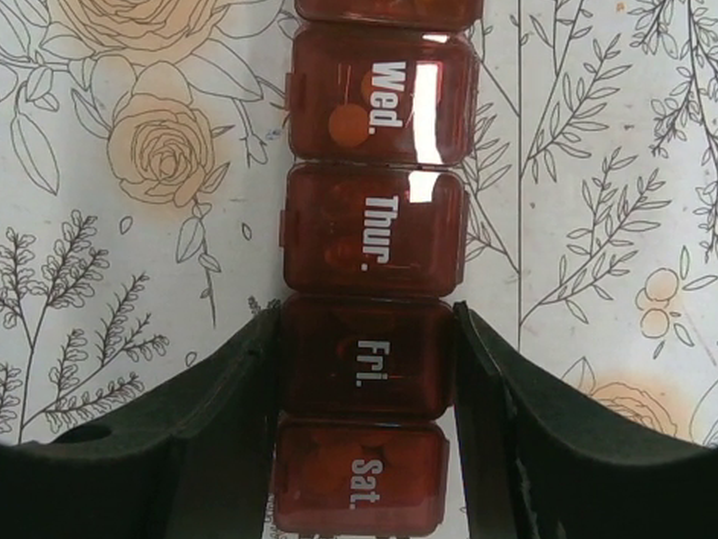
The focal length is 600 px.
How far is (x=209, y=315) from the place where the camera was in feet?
0.503

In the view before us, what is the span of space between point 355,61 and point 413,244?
1.58 inches

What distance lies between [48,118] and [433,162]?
0.094 meters

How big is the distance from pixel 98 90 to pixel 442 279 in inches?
3.70

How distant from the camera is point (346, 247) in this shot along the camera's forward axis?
0.420 feet

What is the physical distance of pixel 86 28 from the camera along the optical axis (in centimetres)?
14.1

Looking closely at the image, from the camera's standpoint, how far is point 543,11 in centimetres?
14.4

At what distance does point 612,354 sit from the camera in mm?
159

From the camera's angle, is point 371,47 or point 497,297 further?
point 497,297

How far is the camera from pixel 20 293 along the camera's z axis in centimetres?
15.1

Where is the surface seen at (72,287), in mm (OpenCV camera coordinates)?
(-72, 4, 151)

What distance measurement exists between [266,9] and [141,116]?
0.040 metres

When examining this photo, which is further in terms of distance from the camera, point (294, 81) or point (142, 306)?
point (142, 306)

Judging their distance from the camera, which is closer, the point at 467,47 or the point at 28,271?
the point at 467,47

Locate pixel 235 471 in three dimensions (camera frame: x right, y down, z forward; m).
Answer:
(-0.020, 0.032, 0.097)

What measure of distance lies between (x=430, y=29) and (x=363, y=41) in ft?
0.048

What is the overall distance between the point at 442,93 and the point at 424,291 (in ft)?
0.140

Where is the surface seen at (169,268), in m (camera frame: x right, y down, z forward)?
(-0.047, 0.000, 0.151)

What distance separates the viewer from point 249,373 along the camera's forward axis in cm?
10.5

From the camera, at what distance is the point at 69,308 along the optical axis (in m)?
0.152

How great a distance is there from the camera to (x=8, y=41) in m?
0.141
